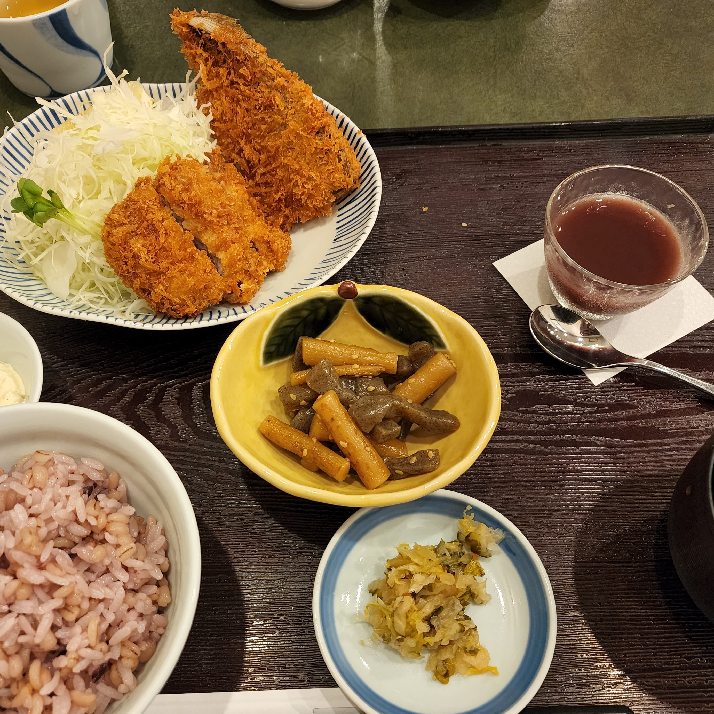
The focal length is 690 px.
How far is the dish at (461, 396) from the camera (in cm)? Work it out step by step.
Endpoints: (210, 395), (500, 395)
Actual size ≈ 12.5 cm
Size in the image = 500 − 210 = 290 px
Depth = focal length × actual size ÷ size in the image = 690 × 12.5 ÷ 290 = 29.7 cm
